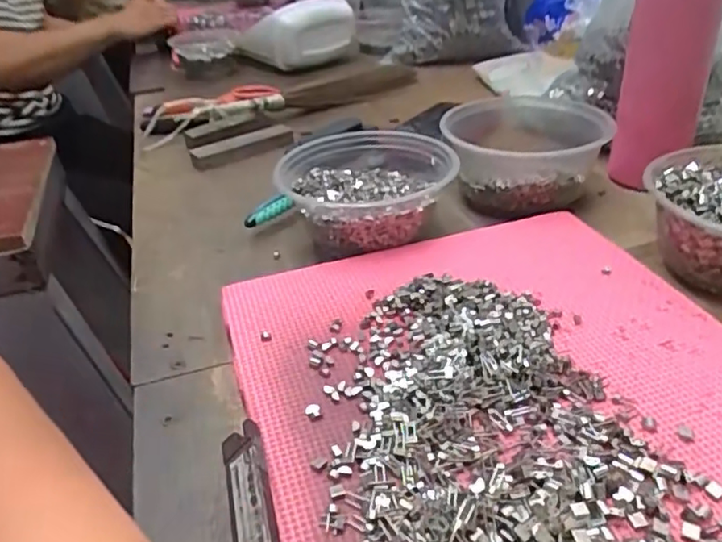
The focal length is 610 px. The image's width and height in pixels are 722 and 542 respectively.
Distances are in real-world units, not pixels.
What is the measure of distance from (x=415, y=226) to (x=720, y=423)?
228 mm

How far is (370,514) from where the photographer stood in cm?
25.8

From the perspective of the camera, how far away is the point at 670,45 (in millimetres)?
473

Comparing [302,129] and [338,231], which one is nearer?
[338,231]

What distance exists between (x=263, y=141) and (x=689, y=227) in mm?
431

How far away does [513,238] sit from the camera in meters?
0.461

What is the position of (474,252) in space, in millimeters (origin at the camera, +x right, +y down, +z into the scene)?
(84, -14, 450)

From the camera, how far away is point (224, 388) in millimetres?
355

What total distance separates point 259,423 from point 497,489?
12.2cm

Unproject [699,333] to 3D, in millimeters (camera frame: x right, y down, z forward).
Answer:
(191, 35, 344)

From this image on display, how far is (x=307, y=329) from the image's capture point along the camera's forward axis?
0.366 meters

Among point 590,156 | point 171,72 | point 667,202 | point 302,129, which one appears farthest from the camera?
point 171,72

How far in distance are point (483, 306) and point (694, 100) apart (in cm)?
28.4

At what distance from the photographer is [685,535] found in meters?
0.242

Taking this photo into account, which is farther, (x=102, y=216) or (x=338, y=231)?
(x=102, y=216)

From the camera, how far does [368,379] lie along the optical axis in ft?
1.067

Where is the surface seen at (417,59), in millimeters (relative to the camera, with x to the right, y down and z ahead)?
(85, -315, 910)

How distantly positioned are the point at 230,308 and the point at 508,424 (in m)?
0.194

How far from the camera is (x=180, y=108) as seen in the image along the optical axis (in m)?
0.701

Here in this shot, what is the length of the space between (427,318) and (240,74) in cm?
71.3

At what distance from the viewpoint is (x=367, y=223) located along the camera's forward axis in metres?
0.426

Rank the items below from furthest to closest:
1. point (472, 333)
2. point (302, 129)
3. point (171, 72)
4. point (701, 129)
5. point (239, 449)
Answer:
point (171, 72), point (302, 129), point (701, 129), point (472, 333), point (239, 449)

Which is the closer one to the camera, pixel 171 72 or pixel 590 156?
pixel 590 156
